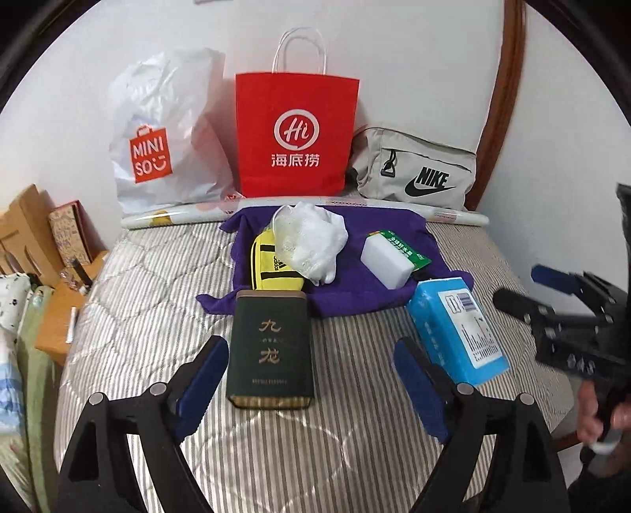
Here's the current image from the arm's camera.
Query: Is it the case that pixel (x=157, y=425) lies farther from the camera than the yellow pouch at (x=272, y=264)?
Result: No
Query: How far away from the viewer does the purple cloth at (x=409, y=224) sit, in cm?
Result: 43.6 cm
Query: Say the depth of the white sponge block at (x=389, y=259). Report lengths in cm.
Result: 33.4 cm
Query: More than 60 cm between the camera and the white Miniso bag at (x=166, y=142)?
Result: No
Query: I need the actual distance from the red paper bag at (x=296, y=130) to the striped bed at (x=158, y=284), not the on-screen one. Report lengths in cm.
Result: 36.4 cm
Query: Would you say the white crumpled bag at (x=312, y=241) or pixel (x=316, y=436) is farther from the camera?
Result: The white crumpled bag at (x=312, y=241)
